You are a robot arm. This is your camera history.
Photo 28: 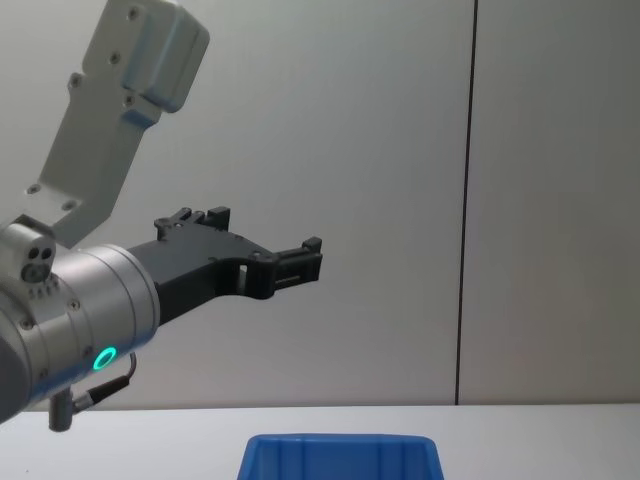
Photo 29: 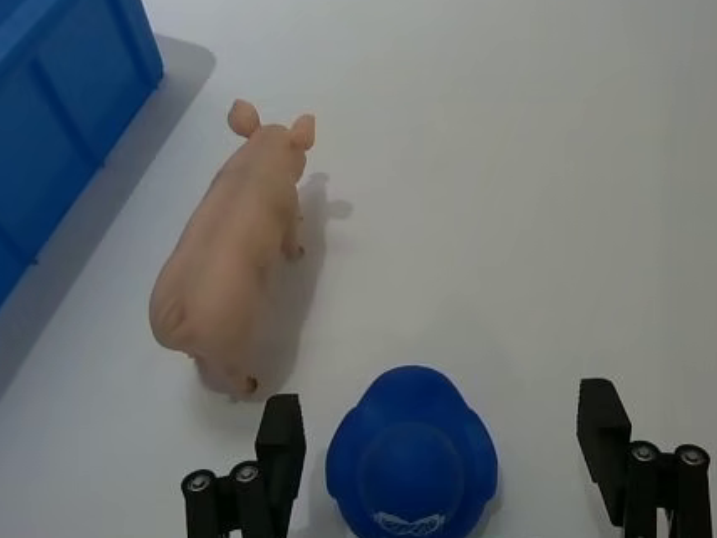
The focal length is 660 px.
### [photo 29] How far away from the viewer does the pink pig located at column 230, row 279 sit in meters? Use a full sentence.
From the lens, the pink pig located at column 230, row 279 is about 0.186 m away.

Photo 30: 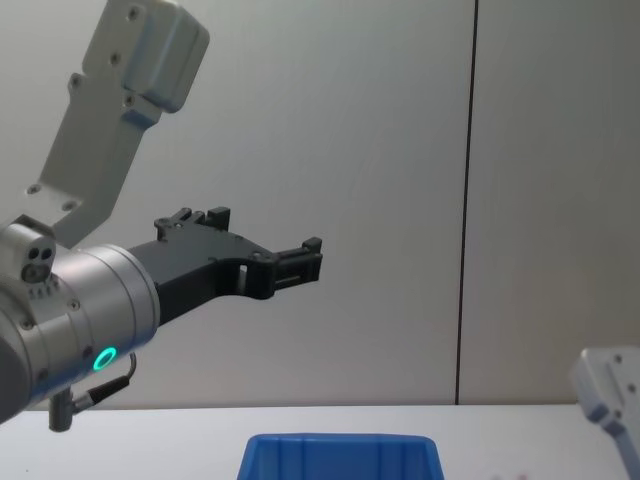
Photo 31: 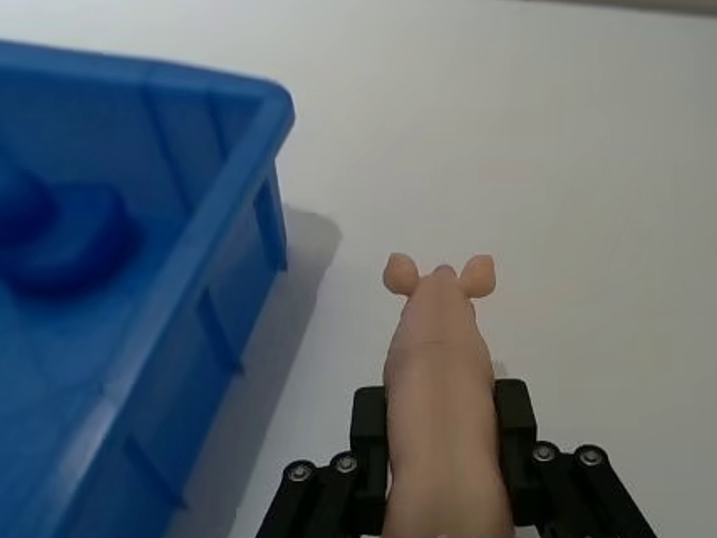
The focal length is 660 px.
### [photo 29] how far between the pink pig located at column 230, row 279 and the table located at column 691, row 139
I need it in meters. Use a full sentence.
Between the pink pig located at column 230, row 279 and the table located at column 691, row 139, the distance is 0.200 m.

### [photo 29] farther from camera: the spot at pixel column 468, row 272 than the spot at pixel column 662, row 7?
no

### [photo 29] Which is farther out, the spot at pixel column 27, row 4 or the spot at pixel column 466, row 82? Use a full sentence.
Between the spot at pixel column 27, row 4 and the spot at pixel column 466, row 82, the one lying at greater depth is the spot at pixel column 466, row 82.

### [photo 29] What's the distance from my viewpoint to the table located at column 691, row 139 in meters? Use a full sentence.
Relative to the camera, the table located at column 691, row 139 sits at a depth of 0.264 m.

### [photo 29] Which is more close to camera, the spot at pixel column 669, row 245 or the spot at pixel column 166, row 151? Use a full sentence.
Comparing how far the spot at pixel column 669, row 245 and the spot at pixel column 166, row 151 are from the camera, the nearer is the spot at pixel column 669, row 245.

